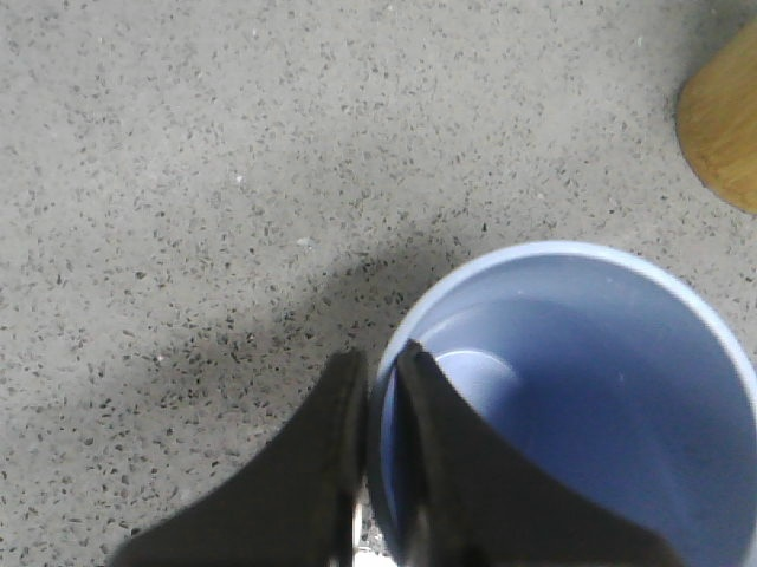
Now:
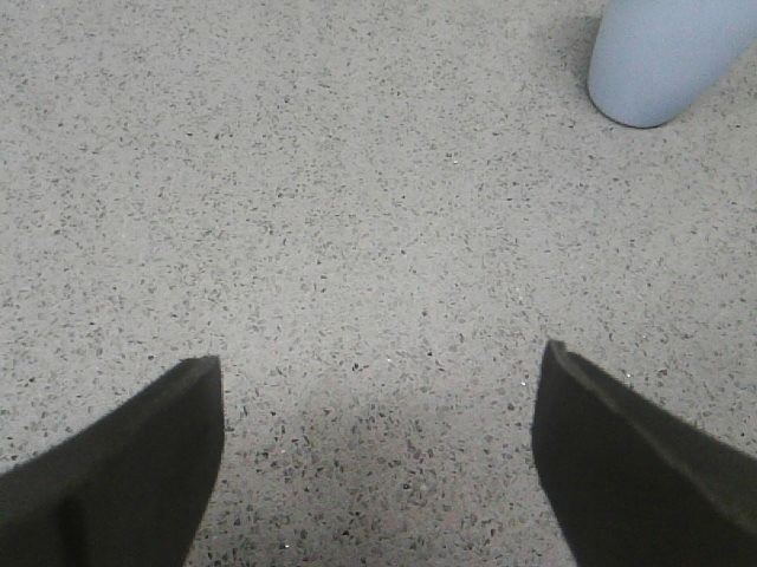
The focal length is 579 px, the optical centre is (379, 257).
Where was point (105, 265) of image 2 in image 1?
out of view
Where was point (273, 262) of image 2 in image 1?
out of view
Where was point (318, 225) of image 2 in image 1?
out of view
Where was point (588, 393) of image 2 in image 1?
on the gripper
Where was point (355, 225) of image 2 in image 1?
out of view
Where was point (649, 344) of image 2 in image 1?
out of view
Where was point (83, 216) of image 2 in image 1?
out of view
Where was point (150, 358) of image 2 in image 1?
out of view
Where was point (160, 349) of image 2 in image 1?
out of view
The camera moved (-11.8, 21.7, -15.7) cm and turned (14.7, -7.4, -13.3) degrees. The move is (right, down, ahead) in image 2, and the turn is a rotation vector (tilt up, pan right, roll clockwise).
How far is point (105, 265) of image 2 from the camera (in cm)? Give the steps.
In image 1: out of view, so can't triangulate
Depth by eye: about 26.4 cm
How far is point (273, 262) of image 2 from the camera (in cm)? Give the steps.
In image 1: out of view, so can't triangulate
Depth by eye: about 27.2 cm
